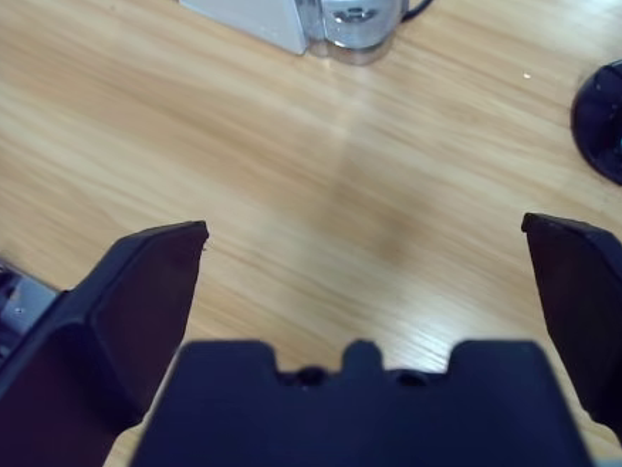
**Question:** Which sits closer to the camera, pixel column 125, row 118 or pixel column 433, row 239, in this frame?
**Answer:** pixel column 433, row 239

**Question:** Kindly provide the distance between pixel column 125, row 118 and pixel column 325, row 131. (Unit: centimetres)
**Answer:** 17.6 centimetres

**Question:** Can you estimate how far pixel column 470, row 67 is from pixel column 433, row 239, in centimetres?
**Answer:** 15.2 centimetres

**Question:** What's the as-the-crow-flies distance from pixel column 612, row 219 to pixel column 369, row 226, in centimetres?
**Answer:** 19.6 centimetres

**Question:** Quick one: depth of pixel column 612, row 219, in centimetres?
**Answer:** 31.3 centimetres

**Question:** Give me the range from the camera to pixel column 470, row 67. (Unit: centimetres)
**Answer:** 35.1 centimetres

